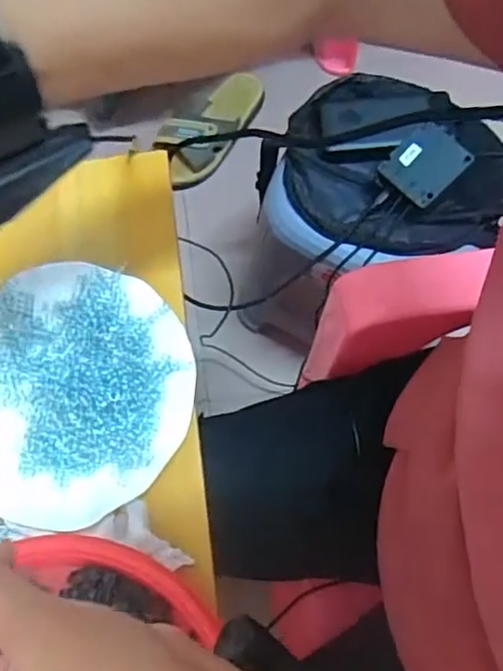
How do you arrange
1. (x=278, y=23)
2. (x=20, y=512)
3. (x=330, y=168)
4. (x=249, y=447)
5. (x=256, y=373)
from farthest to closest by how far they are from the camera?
1. (x=256, y=373)
2. (x=330, y=168)
3. (x=249, y=447)
4. (x=20, y=512)
5. (x=278, y=23)

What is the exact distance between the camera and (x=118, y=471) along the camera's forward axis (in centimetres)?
41.9

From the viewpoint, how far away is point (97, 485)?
0.42 meters

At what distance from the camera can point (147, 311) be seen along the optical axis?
1.498ft

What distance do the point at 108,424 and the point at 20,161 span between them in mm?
201

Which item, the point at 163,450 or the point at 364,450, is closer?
the point at 163,450

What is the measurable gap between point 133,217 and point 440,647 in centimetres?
38.7

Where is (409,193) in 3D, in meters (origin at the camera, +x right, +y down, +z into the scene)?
(0.172, -0.155, 0.677)

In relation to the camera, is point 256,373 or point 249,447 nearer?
point 249,447

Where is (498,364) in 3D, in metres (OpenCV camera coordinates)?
(0.117, 0.014, 0.298)

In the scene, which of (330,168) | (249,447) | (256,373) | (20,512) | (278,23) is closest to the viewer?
(278,23)

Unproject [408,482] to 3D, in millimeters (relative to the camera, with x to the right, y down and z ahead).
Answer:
(114, 107, 454)

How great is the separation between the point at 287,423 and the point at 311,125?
1.325 ft

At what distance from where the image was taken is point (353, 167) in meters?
0.74

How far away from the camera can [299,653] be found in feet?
1.83

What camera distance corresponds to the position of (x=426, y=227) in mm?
709

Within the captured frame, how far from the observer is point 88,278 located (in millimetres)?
461

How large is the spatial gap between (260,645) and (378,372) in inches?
10.46

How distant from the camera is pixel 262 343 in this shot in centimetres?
98.7

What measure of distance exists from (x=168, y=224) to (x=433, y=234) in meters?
0.34

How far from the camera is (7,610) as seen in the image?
21.3cm

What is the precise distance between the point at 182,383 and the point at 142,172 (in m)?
0.19
